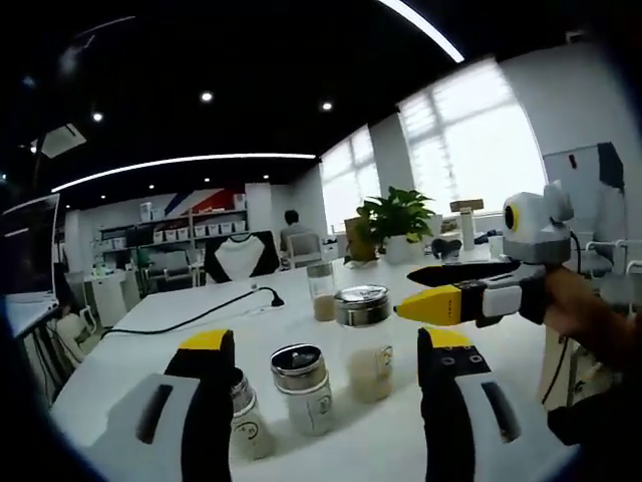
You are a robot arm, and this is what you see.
### What is the distance between the spot at pixel (x=369, y=145) and the spot at pixel (x=190, y=255), measured point to point? Give it in meters. Leave out the unit.
4.37

### Find the distance between the spot at pixel (x=371, y=411) and the spot at pixel (x=490, y=174). Give it in meters. Leave out the unit.
2.44

### how far is it the spot at pixel (x=279, y=216) to the spot at pixel (x=243, y=389)
Give it in meters. Leave out the unit.
5.43

